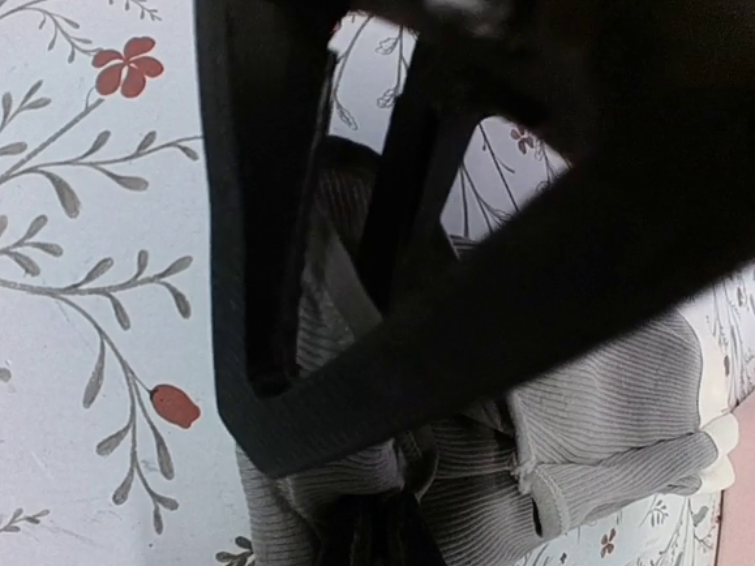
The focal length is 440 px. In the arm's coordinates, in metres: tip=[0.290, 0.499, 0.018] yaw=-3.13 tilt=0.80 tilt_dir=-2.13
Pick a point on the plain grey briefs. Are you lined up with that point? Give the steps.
Plain grey briefs: at (606, 429)
Going straight down, the gripper lands at: (362, 500)
Gap right in the image ~ 0.075 m
Gap up in the image ~ 0.010 m
Image right, in the arm's axes = (cos(yaw), sin(yaw)) = (cos(-3.13), sin(-3.13)) = (-1.000, -0.012)
Image up, in the arm's axes = (-sin(yaw), cos(yaw)) = (0.012, -1.000)
Move = gap right * image right + gap up * image up = 0.075 * (-1.000, -0.012) + 0.010 * (0.012, -1.000) = (-0.075, -0.011) m
Target = tip + move = (0.290, 0.499) + (-0.075, -0.011) = (0.215, 0.488) m
Distance to move = sqrt((-0.075)**2 + (-0.011)**2) = 0.076 m
Lined up (within 0.02 m)? 0.076 >= 0.02, so no
